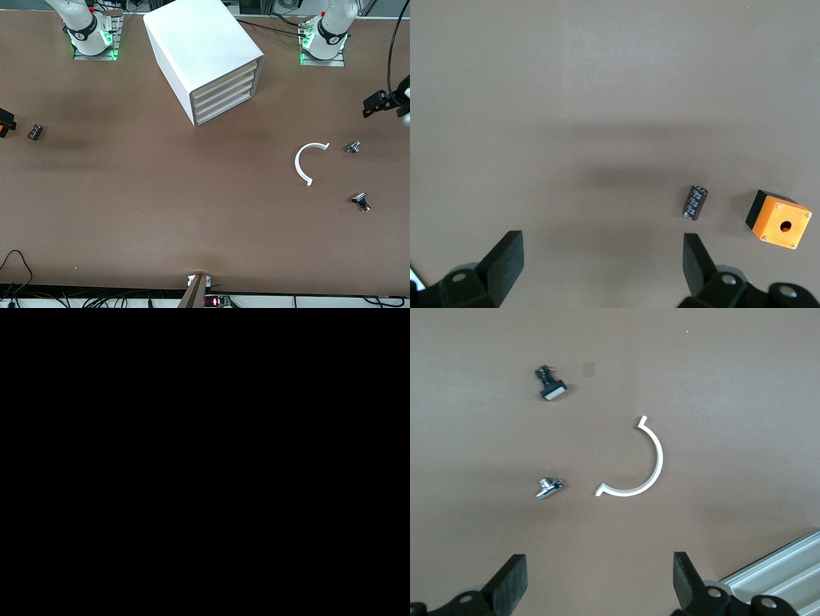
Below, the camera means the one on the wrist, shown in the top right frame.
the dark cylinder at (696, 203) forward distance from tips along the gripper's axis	342 millimeters
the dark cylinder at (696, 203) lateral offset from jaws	152 millimeters right
